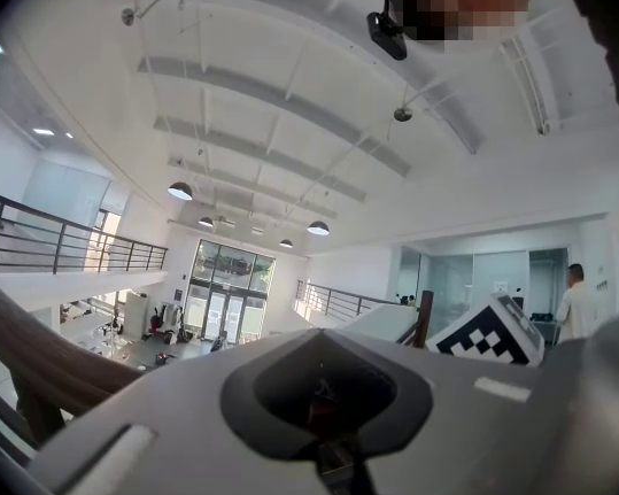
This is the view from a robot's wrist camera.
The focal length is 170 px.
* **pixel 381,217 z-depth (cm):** 318
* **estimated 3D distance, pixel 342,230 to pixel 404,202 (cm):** 182
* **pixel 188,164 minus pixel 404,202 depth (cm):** 85
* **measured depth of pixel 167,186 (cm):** 393
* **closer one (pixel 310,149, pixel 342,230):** pixel 310,149
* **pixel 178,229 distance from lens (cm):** 526
